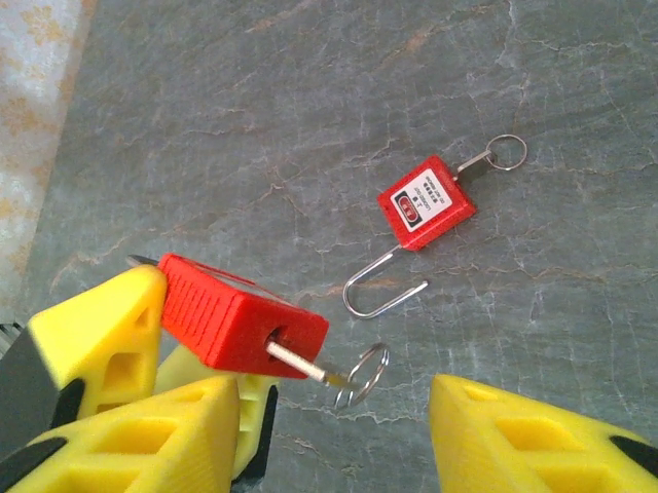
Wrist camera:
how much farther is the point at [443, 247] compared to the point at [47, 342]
approximately 136 mm
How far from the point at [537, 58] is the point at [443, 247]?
approximately 122 mm
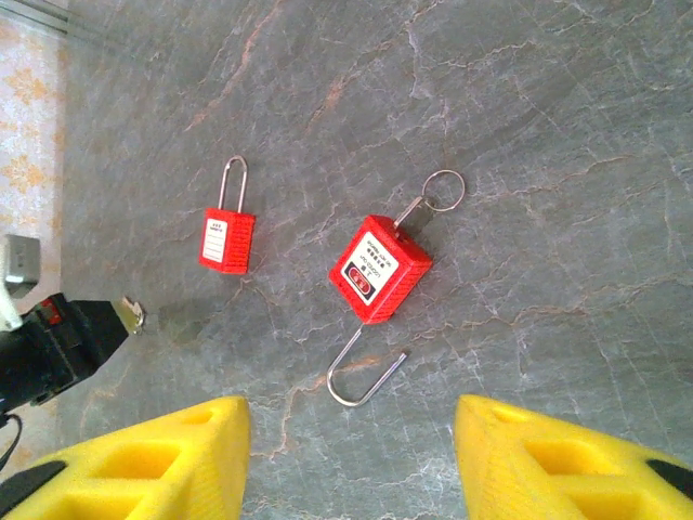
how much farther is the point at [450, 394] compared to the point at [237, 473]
approximately 126 mm
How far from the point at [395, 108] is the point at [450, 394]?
approximately 158 mm
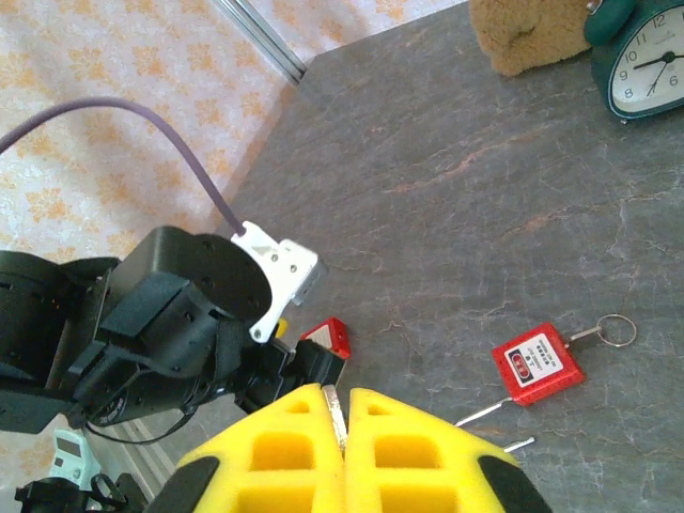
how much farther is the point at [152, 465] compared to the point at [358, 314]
approximately 99 mm
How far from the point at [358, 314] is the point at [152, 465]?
approximately 342 mm
